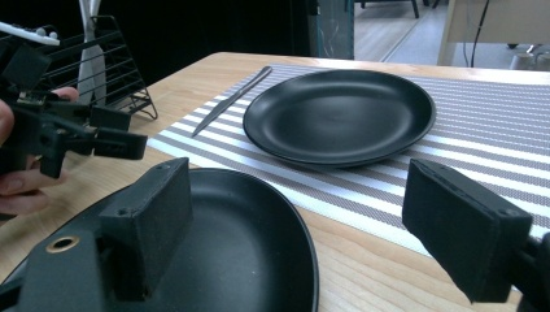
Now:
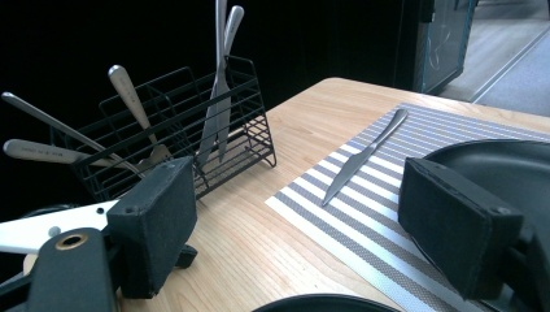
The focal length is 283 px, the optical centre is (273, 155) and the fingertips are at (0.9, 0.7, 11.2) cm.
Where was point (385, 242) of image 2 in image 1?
[237, 149]
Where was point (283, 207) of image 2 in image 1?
[159, 143]
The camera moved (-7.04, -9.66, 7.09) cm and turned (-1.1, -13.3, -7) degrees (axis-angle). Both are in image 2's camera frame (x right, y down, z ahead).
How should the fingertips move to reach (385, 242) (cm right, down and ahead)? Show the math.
In image 1: (237, 149)
Lens distortion: small
Without the rotation = (237, 149) rotated by (1.1, 13.3, 7) degrees = (304, 143)
Shift in y = 143 - 242 = -99 px
Pixels from centre = 143 - 155 = -12 px
Depth = (focal length * move down - pixels from centre * move ahead) / shift = (283 * (-9.66) - (-12) * 7.09) / (-99) = (-2733.78 - (-85.08)) / (-99) = -2648.7 / (-99) = 26.8 cm
Right of the camera ≈ 10.7 cm
Down from the camera ≈ 8.3 cm
Offset = (right, down, depth) - fingertips = (10.7, 8.3, 26.8) - (0.9, 0.7, 11.2) = (9.8, 7.6, 15.6) cm
Would closing now pinch that exact spot? no
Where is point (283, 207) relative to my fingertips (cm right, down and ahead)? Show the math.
In image 1: (159, 143)
Lens distortion: small
Without the rotation = (159, 143) rotated by (1.1, 13.3, 7) degrees = (232, 129)
Shift in y = 129 - 207 = -78 px
Pixels from centre = 129 - 155 = -26 px
Depth = (focal length * move down - pixels from centre * move ahead) / shift = (283 * (-9.66) - (-26) * 7.09) / (-78) = (-2733.78 - (-184.34)) / (-78) = -2549.44 / (-78) = 32.7 cm
Right of the camera = (x - centre x) * depth / focal length = (283 - 273) * 32.7 / 283 = 1.2 cm
Down from the camera = (y - centre y) * depth / focal length = (207 - 155) * 32.7 / 283 = 6.0 cm
Offset = (right, down, depth) - fingertips = (1.2, 6.0, 32.7) - (0.9, 0.7, 11.2) = (0.3, 5.3, 21.5) cm
Would closing now pinch that exact spot? no
